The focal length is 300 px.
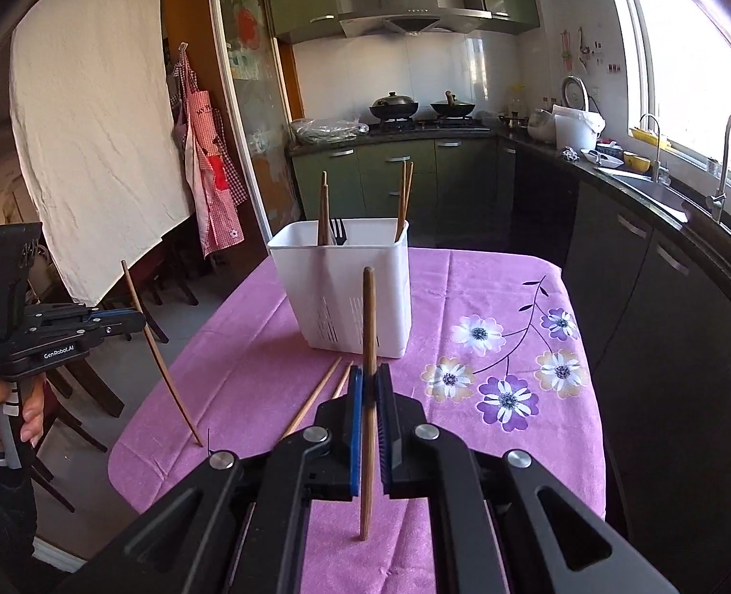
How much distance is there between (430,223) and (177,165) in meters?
1.548

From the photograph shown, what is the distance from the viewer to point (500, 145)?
1.477 metres

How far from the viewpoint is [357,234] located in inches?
12.82

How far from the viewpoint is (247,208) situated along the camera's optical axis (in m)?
1.272

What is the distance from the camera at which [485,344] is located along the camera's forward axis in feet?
1.161

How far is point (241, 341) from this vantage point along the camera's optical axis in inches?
16.69

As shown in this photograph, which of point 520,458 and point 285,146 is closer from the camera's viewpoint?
point 520,458

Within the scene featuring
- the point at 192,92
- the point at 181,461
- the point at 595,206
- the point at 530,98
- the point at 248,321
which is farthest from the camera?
the point at 530,98

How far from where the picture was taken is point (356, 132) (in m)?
1.683

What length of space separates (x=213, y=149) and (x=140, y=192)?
1.273 ft

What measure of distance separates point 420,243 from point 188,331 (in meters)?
1.657

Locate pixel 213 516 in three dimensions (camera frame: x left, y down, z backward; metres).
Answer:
(0.035, 0.051, -0.048)

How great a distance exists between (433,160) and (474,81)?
2.987 feet

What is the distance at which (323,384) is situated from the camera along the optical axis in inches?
13.43

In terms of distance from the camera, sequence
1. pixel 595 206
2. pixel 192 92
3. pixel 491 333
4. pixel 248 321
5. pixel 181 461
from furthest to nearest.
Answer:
pixel 192 92 > pixel 595 206 > pixel 248 321 > pixel 491 333 > pixel 181 461

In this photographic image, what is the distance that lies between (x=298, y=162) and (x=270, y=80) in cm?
58.5

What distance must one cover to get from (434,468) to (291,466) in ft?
0.125

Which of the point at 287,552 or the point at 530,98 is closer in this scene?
the point at 287,552

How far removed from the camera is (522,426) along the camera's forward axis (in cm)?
25.5

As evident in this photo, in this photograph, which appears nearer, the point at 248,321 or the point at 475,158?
the point at 248,321

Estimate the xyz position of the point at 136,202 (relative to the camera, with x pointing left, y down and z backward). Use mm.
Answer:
(862, -365, -836)

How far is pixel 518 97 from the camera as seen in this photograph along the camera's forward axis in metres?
1.674

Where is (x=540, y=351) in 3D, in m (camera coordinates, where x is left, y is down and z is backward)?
(-0.222, 0.068, -0.327)
